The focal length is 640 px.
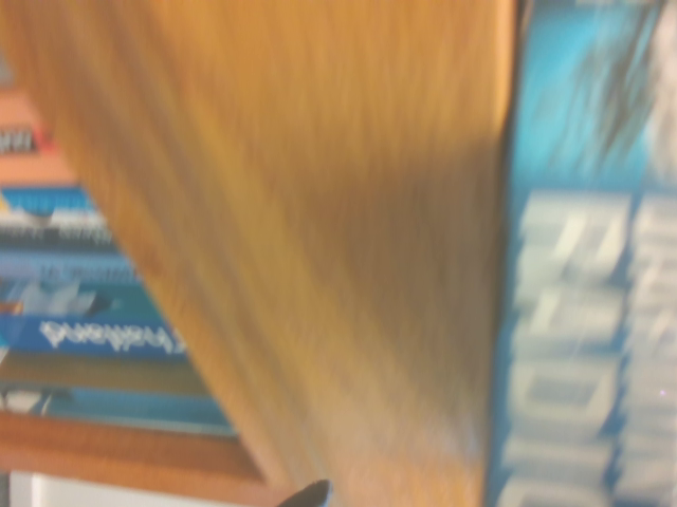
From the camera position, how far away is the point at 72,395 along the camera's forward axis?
1.237 feet

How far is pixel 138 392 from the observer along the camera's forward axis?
0.36 m

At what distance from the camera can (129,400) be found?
1.200 ft

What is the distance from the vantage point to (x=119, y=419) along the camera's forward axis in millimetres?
365

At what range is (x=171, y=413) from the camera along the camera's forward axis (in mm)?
356

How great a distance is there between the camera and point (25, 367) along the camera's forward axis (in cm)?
39.2

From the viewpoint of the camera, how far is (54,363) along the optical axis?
38.7 centimetres

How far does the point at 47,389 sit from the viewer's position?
1.259 feet
